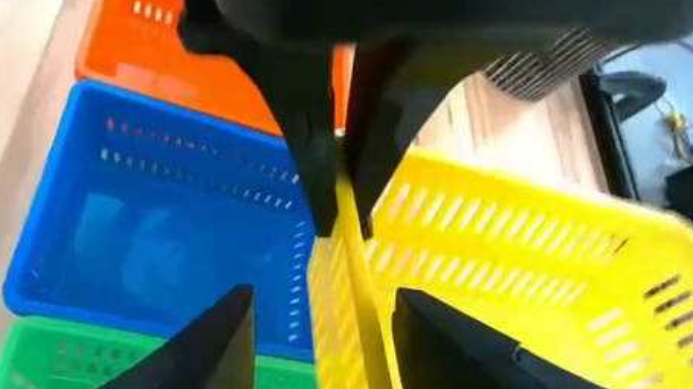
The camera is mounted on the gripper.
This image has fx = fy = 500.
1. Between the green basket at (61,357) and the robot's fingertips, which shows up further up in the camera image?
the robot's fingertips
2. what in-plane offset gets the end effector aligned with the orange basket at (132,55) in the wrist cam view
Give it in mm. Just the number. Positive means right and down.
(-112, -42)
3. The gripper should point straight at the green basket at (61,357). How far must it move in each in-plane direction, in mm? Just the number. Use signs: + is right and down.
(-99, 64)
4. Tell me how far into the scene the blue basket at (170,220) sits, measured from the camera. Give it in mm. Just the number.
289
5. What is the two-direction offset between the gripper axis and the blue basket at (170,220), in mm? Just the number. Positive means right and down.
(-78, 46)
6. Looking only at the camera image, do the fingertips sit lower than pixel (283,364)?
no
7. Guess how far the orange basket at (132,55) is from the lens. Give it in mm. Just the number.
326
